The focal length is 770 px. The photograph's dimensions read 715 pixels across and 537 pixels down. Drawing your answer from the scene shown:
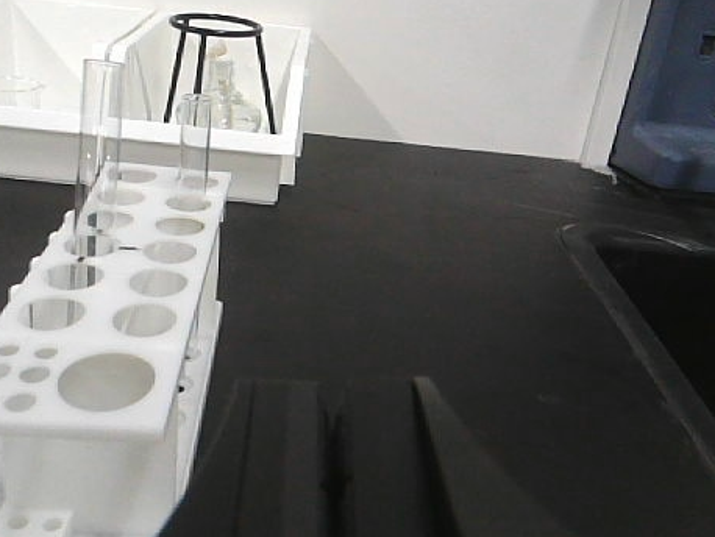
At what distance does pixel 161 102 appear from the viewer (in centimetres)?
74.3

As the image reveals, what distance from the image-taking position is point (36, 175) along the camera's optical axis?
0.626 m

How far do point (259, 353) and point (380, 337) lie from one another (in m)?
0.078

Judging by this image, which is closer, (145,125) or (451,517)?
(451,517)

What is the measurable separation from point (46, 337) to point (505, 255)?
1.355 feet

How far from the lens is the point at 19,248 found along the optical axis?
1.717ft

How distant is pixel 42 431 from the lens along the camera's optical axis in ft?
0.780

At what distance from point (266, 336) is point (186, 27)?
304 mm

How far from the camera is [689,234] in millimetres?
699

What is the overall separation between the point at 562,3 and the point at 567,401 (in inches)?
19.21

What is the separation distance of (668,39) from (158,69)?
50.2 centimetres

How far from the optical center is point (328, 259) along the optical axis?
1.873 ft

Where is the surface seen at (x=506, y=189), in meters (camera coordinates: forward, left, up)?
(0.750, -0.143, 0.076)

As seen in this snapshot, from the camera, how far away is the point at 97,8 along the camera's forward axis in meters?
0.758

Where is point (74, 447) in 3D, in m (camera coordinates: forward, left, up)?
(0.284, 0.104, -0.065)

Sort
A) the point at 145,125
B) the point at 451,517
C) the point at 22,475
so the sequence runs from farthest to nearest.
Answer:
the point at 145,125, the point at 22,475, the point at 451,517

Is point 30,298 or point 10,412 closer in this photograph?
point 10,412

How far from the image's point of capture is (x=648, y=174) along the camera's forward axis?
77.1 centimetres

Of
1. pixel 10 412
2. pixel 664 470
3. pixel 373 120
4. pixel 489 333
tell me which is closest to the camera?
pixel 10 412

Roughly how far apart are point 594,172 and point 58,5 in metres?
0.574

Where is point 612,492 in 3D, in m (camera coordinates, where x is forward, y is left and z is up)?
(0.386, -0.122, -0.108)

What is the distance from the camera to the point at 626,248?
0.667 metres

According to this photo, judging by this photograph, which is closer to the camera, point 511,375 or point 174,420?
point 174,420
